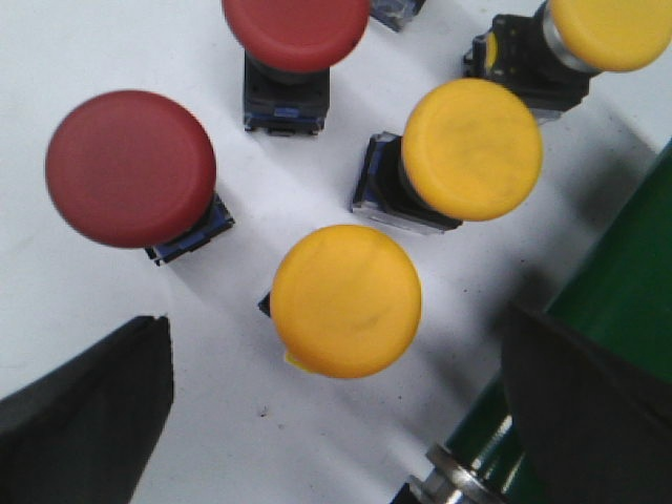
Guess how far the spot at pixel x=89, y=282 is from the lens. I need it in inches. Roughly 7.4 inches
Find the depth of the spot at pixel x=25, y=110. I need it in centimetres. Roughly 19.0 centimetres
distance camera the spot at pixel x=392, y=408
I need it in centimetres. Roughly 20.0 centimetres
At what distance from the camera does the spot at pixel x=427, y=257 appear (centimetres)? Roughly 20.9 centimetres
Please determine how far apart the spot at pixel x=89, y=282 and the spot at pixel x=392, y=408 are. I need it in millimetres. Roughly 122 millimetres
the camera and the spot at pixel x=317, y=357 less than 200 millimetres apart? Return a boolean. True
